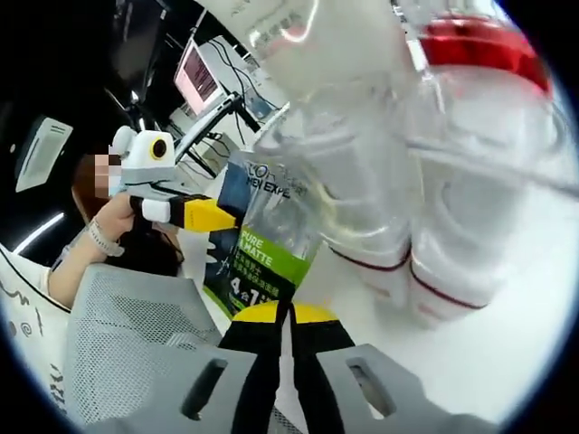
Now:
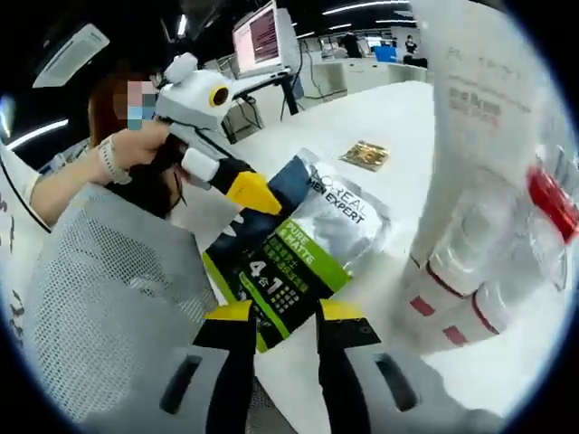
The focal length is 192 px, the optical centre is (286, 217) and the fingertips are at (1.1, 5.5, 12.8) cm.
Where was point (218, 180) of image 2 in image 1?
[175, 218]
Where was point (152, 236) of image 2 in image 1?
[157, 292]
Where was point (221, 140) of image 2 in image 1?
[180, 184]
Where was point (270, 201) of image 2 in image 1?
[222, 216]
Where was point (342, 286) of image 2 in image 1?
[304, 276]
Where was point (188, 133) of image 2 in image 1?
[143, 189]
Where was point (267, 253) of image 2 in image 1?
[237, 268]
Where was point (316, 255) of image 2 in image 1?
[272, 254]
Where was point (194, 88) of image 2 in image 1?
[136, 150]
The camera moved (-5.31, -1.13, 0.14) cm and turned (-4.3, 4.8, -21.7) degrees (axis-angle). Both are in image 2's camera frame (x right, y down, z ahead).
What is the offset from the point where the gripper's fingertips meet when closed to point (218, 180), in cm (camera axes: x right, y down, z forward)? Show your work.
In image 1: (175, 218)
Lens distortion: too large to triangulate
Depth ~ 15.3 cm
Right of the camera ~ -5.8 cm
Down from the camera ~ -3.1 cm
Offset = (right, down, depth) - fingertips = (-5.8, -3.1, 15.3) - (1.1, 5.5, 12.8) = (-6.9, -8.6, 2.5) cm
Would closing now pinch that exact spot? no
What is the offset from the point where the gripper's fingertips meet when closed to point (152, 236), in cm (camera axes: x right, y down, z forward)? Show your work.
In image 1: (157, 292)
Lens distortion: too large to triangulate
Depth ~ 19.5 cm
Right of the camera ~ -16.7 cm
Down from the camera ~ 2.4 cm
Offset = (right, down, depth) - fingertips = (-16.7, 2.4, 19.5) - (1.1, 5.5, 12.8) = (-17.8, -3.1, 6.7) cm
Would closing now pinch that exact spot? no
